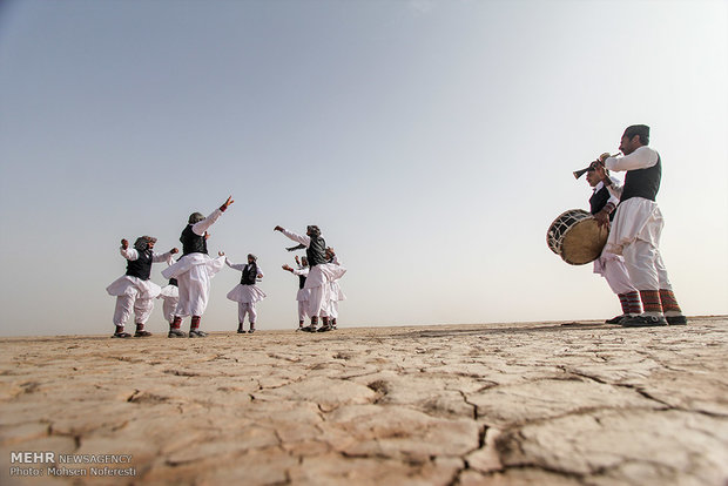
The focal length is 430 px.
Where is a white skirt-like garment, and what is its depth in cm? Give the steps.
Location: (194, 262)
Opposite edges: (162, 270), (224, 261)
Size in the image = √((224 − 162)² + (270 − 261)²) = 63 px
True size ≈ 69.5 cm
Depth = focal length × true size ÷ size in the image = 430 × 69.5 ÷ 63 = 474.4 cm
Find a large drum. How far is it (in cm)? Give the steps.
Location: (577, 237)
Opposite edges: (548, 230), (605, 243)
Size in the image = √((605 − 548)² + (243 − 230)²) = 58 px
True size ≈ 58.8 cm
Depth = focal length × true size ÷ size in the image = 430 × 58.8 ÷ 58 = 435.9 cm
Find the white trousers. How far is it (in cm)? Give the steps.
Location: (193, 291)
Opposite edges: (188, 315), (199, 265)
Size in the image = √((199 − 188)² + (315 − 265)²) = 51 px
True size ≈ 55.7 cm
Depth = focal length × true size ÷ size in the image = 430 × 55.7 ÷ 51 = 469.6 cm
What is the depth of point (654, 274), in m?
3.685
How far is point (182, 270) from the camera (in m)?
4.731
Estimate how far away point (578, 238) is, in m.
4.355
